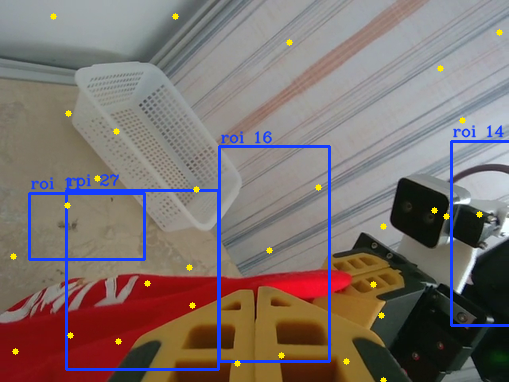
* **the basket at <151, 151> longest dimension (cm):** 35
